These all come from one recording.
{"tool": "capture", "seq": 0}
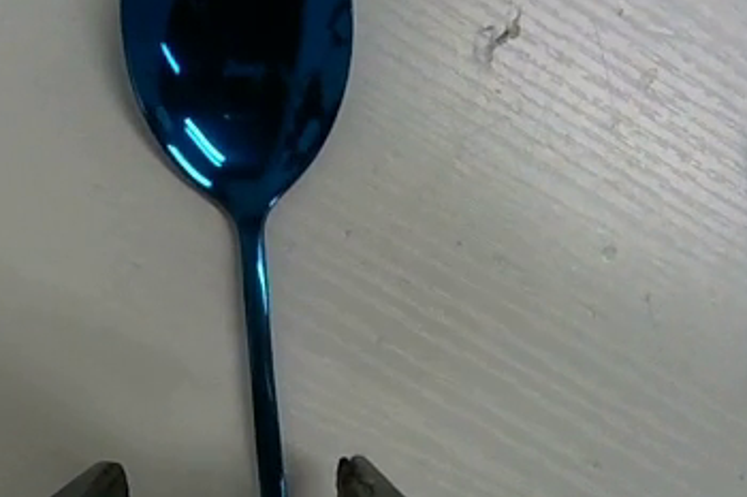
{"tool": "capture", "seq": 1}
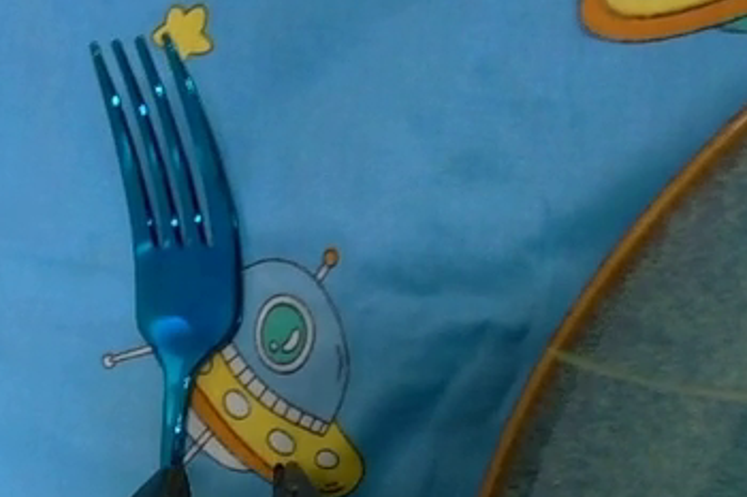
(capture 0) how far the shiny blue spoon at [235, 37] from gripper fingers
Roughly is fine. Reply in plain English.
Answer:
The distance from the fingertips to the shiny blue spoon at [235, 37] is 8 cm.
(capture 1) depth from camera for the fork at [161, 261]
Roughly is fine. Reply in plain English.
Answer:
The distance between the lens and the fork at [161, 261] is 16 cm.
